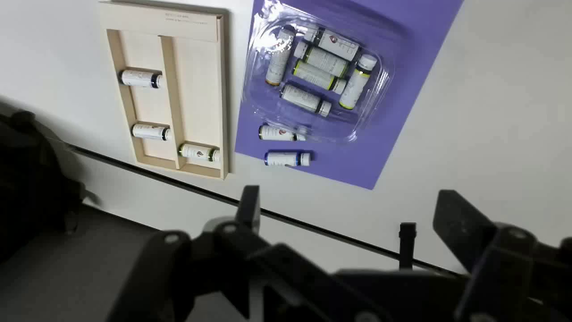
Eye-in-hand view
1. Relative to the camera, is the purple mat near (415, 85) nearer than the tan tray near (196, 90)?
Yes.
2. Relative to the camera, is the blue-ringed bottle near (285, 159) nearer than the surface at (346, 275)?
No.
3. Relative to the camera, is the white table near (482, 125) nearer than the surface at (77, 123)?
Yes.
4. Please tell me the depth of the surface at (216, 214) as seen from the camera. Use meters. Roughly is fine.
The surface at (216, 214) sits about 0.70 meters away.
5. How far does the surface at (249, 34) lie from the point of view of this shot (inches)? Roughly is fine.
Depth: 19 inches.
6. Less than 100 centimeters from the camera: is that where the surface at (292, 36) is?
Yes.
